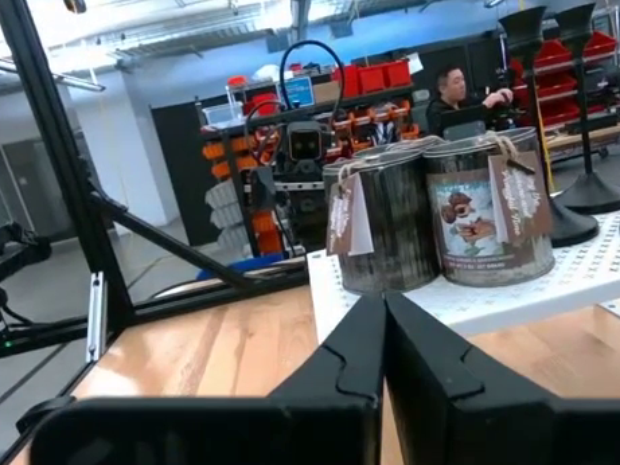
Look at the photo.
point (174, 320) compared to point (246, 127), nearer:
point (174, 320)
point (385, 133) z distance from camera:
2.28 m
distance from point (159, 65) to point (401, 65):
3.30 m
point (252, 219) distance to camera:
2.81 m
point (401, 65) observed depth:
2.28 m
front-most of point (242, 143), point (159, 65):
point (242, 143)
